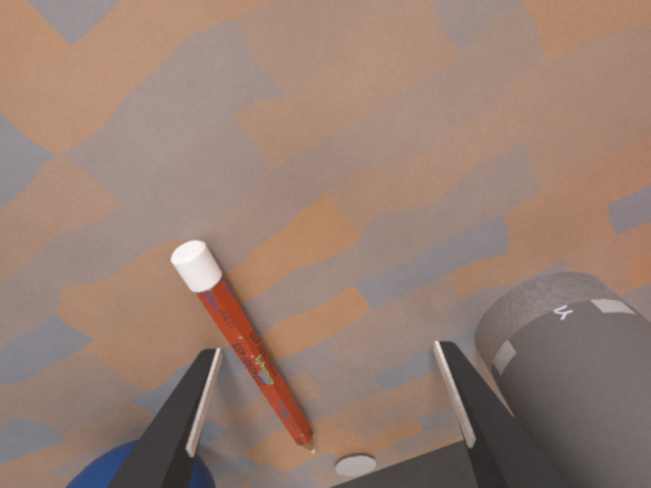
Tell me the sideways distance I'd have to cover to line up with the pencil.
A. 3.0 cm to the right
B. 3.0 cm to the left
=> B. 3.0 cm to the left
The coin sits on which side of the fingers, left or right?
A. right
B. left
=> A. right
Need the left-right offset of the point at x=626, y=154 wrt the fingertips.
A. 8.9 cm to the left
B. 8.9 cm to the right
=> B. 8.9 cm to the right
